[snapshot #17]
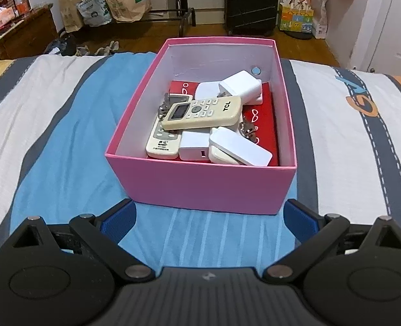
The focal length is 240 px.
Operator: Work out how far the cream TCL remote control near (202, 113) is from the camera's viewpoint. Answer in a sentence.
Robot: It's about 33.9 centimetres away.
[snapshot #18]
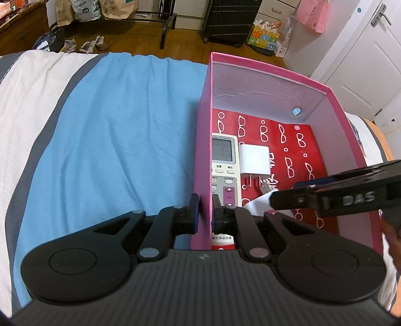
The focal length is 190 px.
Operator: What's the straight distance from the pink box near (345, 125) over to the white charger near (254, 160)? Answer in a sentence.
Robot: It's about 14.7 centimetres.
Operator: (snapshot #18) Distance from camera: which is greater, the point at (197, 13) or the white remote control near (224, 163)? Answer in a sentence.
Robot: The point at (197, 13) is deeper.
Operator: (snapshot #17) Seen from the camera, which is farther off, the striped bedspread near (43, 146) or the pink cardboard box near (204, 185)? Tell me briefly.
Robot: Farther: the striped bedspread
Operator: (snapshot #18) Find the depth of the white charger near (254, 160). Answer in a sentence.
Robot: The depth is 22.9 centimetres.
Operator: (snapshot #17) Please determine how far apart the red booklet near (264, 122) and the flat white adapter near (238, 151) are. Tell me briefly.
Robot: Just about 9.6 centimetres.
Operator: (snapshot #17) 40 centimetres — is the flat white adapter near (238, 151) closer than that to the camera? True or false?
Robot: true
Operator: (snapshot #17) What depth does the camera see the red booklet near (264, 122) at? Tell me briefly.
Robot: 36.8 centimetres or so.
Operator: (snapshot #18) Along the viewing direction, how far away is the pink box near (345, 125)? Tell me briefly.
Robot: Roughly 20.7 centimetres from the viewpoint.
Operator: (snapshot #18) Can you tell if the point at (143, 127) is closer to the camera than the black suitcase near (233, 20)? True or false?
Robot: true
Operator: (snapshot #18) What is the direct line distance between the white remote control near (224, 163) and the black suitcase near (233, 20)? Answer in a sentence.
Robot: My estimate is 132.7 centimetres.
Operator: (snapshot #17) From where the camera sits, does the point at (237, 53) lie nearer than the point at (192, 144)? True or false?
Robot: false
